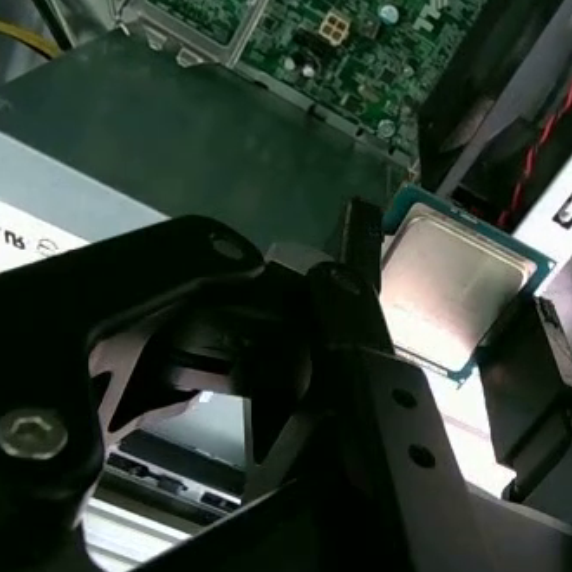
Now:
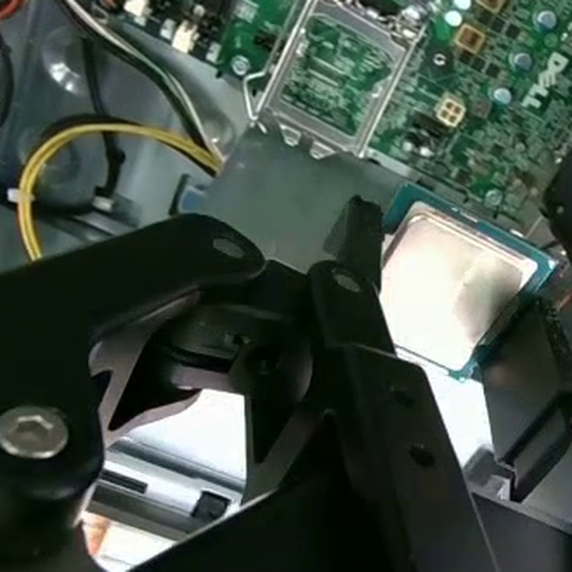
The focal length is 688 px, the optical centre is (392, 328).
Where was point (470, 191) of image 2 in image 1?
[361, 121]
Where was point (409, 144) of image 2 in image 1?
[292, 63]
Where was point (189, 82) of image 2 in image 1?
out of view
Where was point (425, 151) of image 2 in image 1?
[308, 71]
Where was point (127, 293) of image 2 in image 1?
on the gripper
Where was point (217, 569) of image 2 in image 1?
on the gripper
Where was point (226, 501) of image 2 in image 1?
hidden
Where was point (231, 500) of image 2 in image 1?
hidden
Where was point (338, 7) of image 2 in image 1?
out of view
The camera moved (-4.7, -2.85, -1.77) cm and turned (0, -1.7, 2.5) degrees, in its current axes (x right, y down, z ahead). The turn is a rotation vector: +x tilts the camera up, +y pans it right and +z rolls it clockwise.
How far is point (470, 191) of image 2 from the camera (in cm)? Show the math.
Same point in image 1: (361, 121)
Lens distortion: small
With the camera's turn undone = (361, 121) rotated by (0, 1.7, -2.5) degrees = (372, 122)
Shift in x = 372 - 470 = -98 px
Pixels from centre = 372 - 392 = -20 px
Depth = (focal length * move right - pixels from centre * move ahead) / shift = (688 * (-4.7) - (-20) * (-1.77)) / (-98) = (-3233.6 - 35.4) / (-98) = -3269 / (-98) = 33.4 cm
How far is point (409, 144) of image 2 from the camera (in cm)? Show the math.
Same point in image 1: (292, 63)
Lens distortion: small
With the camera's turn undone = (292, 63) rotated by (0, 1.7, -2.5) degrees = (301, 68)
Shift in x = 301 - 409 = -108 px
Pixels from centre = 301 - 392 = -91 px
Depth = (focal length * move right - pixels from centre * move ahead) / shift = (688 * (-4.7) - (-91) * (-1.77)) / (-108) = (-3233.6 - 161.07) / (-108) = -3394.67 / (-108) = 31.4 cm
